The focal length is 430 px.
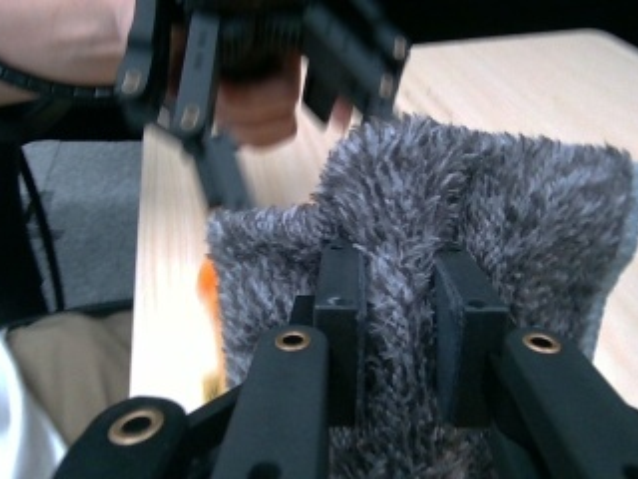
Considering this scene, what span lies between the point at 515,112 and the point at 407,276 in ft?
1.334

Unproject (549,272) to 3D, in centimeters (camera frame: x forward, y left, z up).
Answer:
(8.9, -4.9, -0.7)

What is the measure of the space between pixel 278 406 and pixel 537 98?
1.593 feet

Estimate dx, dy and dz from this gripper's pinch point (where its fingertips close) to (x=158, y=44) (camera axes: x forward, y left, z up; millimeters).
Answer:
(45, 73, 78)

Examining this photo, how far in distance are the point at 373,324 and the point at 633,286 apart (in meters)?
0.262

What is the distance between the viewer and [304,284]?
92 mm

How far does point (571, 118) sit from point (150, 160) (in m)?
0.398

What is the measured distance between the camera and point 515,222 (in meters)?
0.087

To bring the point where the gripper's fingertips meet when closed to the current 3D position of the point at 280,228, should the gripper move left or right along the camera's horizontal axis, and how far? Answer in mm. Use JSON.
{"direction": "left", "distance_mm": 25}

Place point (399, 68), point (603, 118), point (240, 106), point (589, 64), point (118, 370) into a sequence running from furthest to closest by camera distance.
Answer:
point (589, 64), point (603, 118), point (118, 370), point (240, 106), point (399, 68)

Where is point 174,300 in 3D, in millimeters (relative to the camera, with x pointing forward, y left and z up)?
(267, 87, -37)

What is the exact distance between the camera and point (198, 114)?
0.142m

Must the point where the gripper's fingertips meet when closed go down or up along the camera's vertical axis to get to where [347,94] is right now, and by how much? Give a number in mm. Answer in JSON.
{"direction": "up", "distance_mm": 66}

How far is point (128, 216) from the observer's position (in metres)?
1.374

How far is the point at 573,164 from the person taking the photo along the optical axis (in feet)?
0.282

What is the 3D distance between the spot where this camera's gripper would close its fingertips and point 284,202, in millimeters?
226

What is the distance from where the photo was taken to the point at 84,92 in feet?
0.959

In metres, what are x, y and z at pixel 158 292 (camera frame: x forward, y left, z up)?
(0.273, 0.098, -0.033)

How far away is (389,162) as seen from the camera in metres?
0.081

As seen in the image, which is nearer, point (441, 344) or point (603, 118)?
point (441, 344)

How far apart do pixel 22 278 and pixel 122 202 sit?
99.9 cm

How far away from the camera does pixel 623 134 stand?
1.290 ft

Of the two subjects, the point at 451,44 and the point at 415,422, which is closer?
the point at 415,422

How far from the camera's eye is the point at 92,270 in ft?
4.003

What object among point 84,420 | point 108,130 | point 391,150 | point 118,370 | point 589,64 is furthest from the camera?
point 108,130

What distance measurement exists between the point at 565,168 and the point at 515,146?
11mm

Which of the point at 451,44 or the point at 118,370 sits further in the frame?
the point at 451,44
